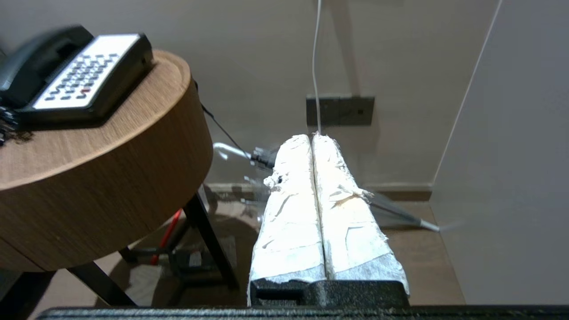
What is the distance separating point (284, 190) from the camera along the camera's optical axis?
8.7 cm

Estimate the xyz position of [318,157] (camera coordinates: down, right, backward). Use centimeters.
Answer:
(-0.2, 1.2, -9.9)

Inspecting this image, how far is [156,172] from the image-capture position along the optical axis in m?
0.387

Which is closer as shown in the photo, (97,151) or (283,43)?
(97,151)

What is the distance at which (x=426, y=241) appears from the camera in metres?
0.853

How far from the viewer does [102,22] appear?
62.8 cm

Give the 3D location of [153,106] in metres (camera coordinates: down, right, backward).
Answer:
(-0.080, -0.185, -0.404)

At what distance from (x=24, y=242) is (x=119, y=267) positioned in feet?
2.008

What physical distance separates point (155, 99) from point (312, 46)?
1.252ft

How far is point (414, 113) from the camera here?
757 mm

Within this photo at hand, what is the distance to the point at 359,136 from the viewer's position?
2.698 ft

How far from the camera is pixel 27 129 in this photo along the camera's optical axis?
0.378m

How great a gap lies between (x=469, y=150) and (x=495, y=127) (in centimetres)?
11.5

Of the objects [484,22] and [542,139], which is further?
[484,22]

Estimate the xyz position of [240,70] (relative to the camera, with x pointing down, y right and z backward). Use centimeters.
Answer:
(-22.4, -10.8, -69.6)

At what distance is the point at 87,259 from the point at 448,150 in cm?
86.8

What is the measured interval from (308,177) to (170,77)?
44.3cm

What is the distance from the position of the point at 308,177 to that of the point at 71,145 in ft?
1.245

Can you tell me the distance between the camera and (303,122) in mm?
798

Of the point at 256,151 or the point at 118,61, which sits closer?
the point at 118,61

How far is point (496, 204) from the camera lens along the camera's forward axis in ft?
1.928

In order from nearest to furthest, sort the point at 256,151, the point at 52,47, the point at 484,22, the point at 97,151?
the point at 97,151, the point at 52,47, the point at 484,22, the point at 256,151

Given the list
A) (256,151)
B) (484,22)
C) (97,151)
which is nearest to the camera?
(97,151)
